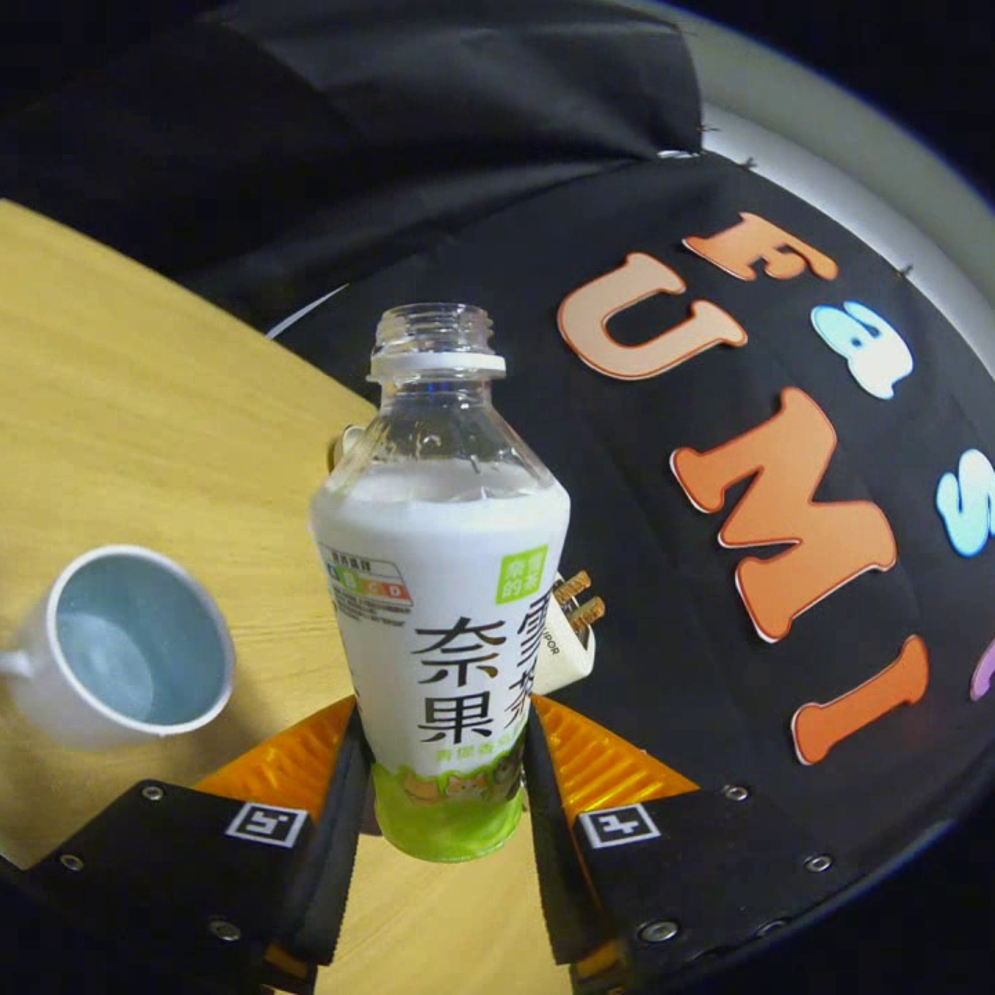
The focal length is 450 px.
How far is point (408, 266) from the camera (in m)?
0.880
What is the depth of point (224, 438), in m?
0.397
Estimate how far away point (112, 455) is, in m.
0.264
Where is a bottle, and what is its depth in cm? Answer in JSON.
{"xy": [441, 506], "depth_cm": 7.8}
